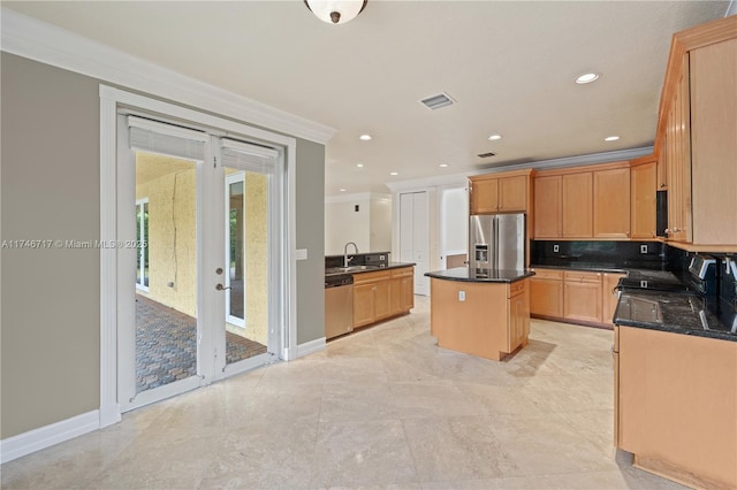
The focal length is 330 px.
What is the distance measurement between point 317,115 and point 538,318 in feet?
14.4

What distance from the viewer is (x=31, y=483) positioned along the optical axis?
1735 millimetres

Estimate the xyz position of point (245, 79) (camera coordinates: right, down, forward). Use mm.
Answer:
(-955, -1287, 2568)

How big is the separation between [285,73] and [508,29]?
1536 millimetres

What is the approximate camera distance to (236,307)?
318 cm

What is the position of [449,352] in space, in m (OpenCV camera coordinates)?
(0.90, 1.19, 3.66)

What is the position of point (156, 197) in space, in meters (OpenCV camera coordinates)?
(-1.70, -0.38, 2.64)

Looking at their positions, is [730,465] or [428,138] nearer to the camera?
[730,465]

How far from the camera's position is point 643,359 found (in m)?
1.79

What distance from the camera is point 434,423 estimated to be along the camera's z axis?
89.9 inches

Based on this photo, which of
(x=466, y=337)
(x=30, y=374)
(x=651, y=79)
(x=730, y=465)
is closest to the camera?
(x=730, y=465)

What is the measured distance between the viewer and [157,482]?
1741mm

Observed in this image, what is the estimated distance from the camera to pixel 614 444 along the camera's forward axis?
6.44 ft

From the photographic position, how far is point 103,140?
2.21m

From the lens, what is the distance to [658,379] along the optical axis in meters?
1.75

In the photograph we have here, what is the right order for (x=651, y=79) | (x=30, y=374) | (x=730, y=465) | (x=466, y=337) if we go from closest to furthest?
(x=730, y=465)
(x=30, y=374)
(x=651, y=79)
(x=466, y=337)

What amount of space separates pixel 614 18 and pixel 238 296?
3.45 metres

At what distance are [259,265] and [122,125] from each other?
1.60m

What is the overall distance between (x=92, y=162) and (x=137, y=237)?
1.88 feet

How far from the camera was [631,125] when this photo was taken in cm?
362

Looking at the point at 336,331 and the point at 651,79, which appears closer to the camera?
the point at 651,79

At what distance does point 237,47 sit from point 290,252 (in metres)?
1.86

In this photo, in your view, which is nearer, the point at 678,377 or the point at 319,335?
the point at 678,377
